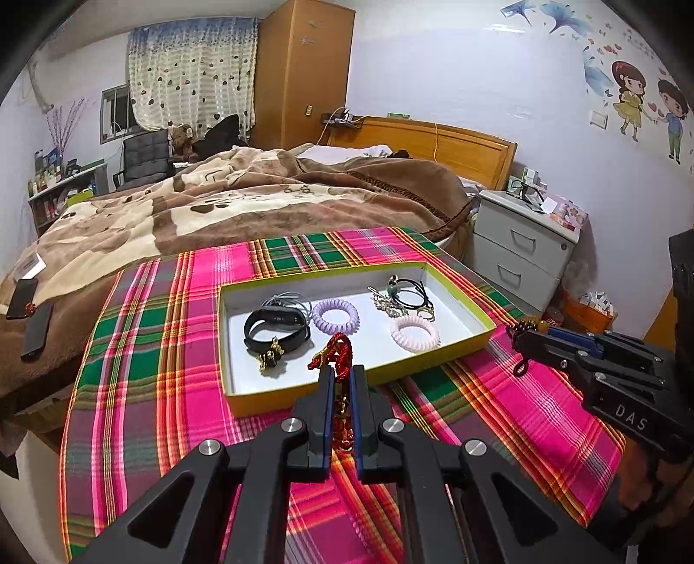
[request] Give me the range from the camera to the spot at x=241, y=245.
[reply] 43.1cm
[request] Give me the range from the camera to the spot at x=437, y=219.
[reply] 82.1cm
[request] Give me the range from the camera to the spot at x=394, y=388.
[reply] 23.2cm
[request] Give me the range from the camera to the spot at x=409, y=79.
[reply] 123.9cm
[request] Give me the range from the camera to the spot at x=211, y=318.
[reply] 28.1cm
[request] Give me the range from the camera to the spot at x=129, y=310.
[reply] 27.0cm
